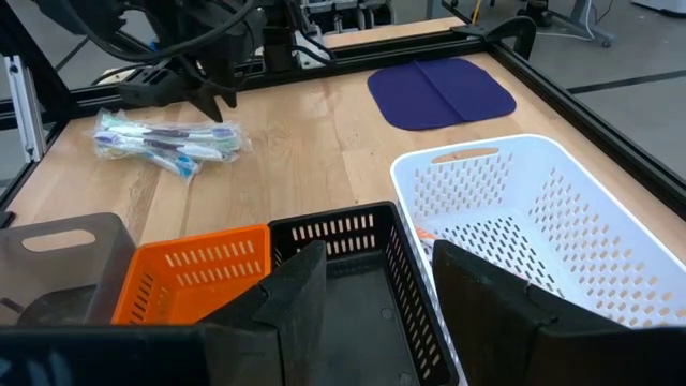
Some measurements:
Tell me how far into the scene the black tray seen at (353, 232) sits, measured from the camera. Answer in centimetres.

30.9 cm

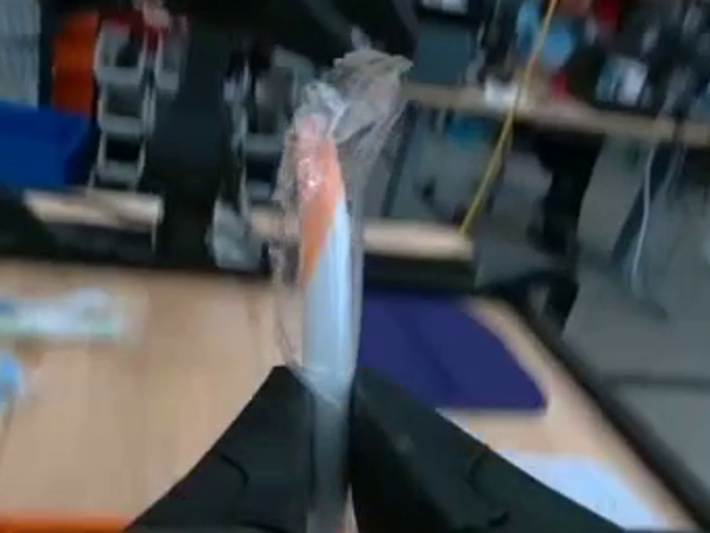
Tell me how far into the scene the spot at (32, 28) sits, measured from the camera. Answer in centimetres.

231.3 cm

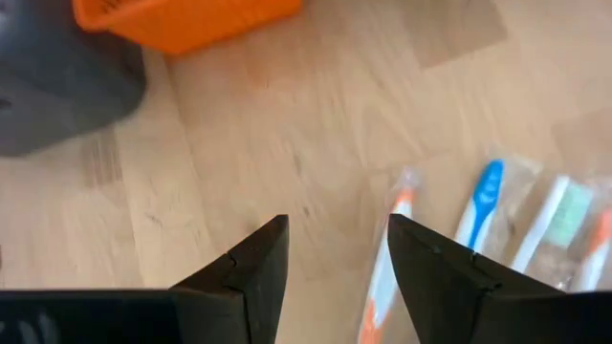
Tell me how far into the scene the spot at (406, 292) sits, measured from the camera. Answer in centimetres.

9.0 cm

